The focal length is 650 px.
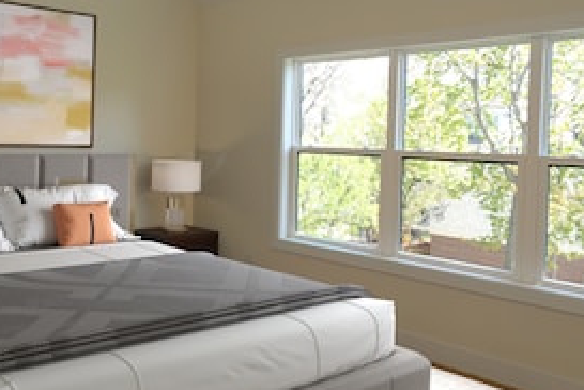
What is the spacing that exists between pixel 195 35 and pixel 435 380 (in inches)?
130

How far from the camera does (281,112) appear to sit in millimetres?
5021

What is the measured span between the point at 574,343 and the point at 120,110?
330 centimetres

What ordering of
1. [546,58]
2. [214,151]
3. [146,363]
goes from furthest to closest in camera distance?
[214,151], [546,58], [146,363]

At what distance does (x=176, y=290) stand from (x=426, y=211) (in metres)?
2.11

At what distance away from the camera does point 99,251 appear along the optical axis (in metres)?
3.74

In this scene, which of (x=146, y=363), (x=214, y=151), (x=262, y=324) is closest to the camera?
(x=146, y=363)

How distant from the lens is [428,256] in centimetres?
447

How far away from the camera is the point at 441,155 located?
14.2ft

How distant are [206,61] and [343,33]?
1.40 metres

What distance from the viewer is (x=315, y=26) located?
4769mm

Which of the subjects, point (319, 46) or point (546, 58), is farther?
point (319, 46)

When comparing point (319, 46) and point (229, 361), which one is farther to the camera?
point (319, 46)

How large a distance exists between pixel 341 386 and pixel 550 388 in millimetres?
1588

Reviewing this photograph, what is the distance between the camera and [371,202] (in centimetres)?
471

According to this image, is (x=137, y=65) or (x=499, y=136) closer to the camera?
(x=499, y=136)

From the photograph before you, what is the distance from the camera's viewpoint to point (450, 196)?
434 centimetres

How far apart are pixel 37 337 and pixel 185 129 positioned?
3.62 m

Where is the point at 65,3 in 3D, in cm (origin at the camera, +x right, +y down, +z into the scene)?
(-166, -140, 448)

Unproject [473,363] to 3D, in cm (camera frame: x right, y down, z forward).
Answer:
(100, 95, 416)

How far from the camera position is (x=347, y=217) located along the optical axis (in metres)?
4.86

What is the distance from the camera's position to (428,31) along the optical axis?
13.9 feet

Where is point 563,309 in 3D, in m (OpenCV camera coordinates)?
(1.37, 0.58, 3.84)
